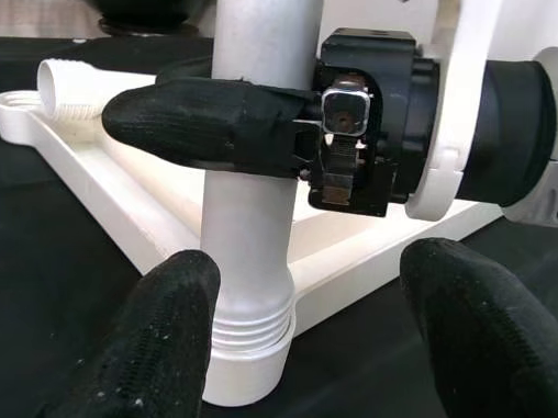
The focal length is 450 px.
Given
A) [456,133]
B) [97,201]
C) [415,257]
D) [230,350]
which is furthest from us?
[97,201]

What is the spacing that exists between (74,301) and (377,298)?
175 millimetres

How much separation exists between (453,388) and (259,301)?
4.40 inches

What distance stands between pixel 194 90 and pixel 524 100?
0.10 meters

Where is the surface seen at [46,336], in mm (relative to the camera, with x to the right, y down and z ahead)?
(-112, 61, 211)

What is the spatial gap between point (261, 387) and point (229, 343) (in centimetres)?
3.3

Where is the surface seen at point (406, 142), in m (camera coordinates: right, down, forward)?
(0.037, -0.019, 0.128)

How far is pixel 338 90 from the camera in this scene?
122 millimetres

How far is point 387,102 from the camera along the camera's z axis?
12.5cm

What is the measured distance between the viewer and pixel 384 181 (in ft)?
0.44

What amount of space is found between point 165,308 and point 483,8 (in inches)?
4.29

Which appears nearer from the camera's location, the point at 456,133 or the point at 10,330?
the point at 456,133

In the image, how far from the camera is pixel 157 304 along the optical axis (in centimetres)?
7.4

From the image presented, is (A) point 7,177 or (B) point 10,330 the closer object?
(B) point 10,330

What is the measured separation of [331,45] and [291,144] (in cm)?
3.3

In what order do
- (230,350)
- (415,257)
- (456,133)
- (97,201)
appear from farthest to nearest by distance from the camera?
1. (97,201)
2. (230,350)
3. (456,133)
4. (415,257)

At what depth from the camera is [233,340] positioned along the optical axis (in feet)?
0.59

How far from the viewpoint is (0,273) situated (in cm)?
24.2

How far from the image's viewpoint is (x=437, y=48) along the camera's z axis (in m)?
0.13

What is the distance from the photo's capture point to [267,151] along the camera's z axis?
13.0 centimetres

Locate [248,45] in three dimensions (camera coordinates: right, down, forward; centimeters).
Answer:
(-0.9, -4.8, 13.2)

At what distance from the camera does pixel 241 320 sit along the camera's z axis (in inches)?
7.04

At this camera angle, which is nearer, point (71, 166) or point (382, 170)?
point (382, 170)
